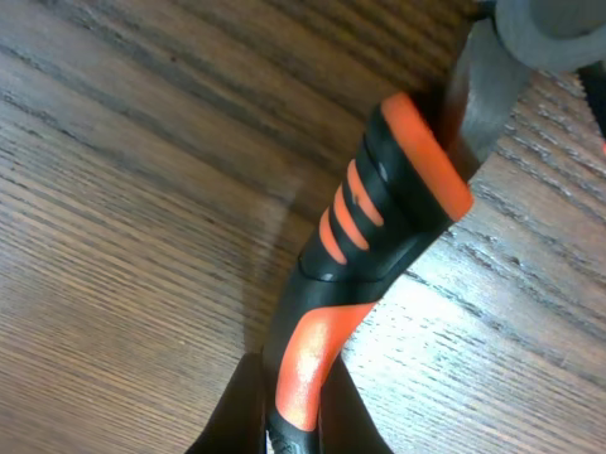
**Question:** Next: point 309,25 or point 8,346, which is closer to the camera?
**Answer:** point 309,25

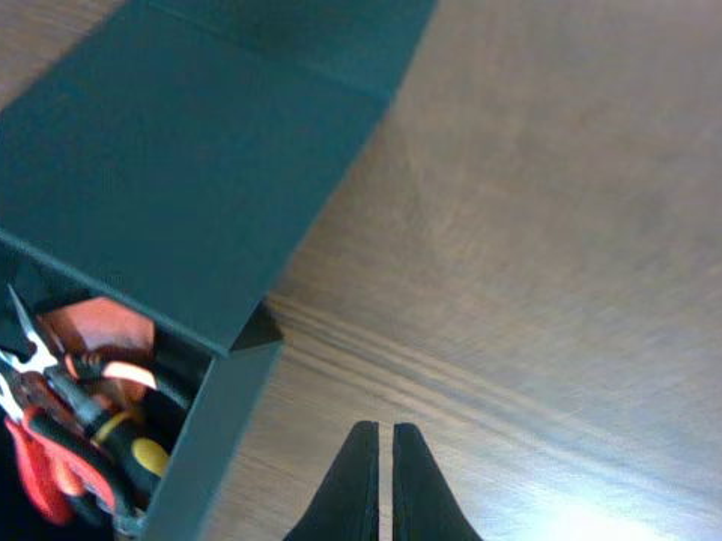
**Question:** Next: point 372,376 or point 203,438, which is closer to the camera?
**Answer:** point 203,438

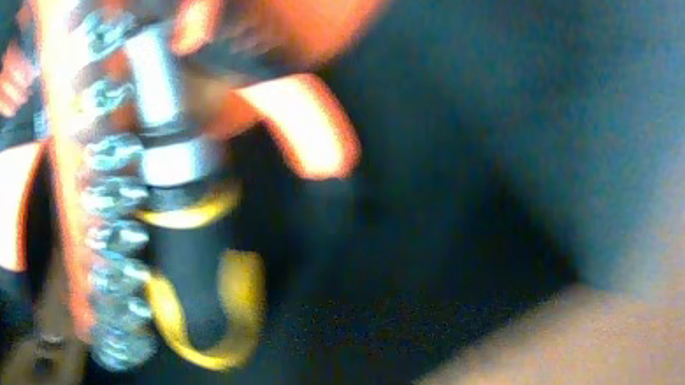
**Question:** Next: point 93,319 or point 522,352, which is closer to the camera?
**Answer:** point 93,319

